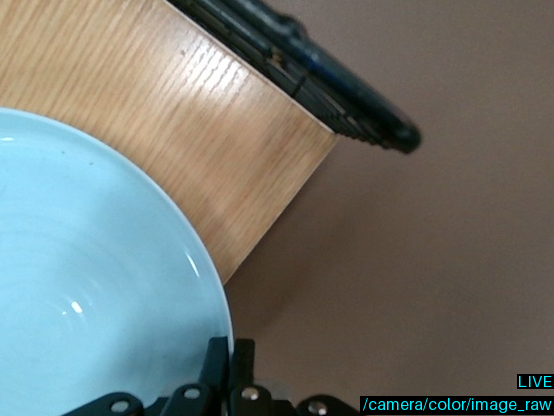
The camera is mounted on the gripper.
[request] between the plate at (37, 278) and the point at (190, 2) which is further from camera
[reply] I'd go with the plate at (37, 278).
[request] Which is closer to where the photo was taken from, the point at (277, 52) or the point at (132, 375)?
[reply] Should be the point at (277, 52).
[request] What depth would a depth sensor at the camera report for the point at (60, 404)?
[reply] I'd estimate 18 cm.
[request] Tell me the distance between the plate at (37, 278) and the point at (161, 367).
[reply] Roughly 6 cm in a straight line.
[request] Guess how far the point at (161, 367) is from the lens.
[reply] Its depth is about 17 cm.
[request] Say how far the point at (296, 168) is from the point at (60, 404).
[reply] About 15 cm apart.
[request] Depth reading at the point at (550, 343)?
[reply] The depth is 35 cm.
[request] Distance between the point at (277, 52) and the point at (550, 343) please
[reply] I'd say 39 cm.
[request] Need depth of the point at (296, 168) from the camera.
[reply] I'd estimate 16 cm.
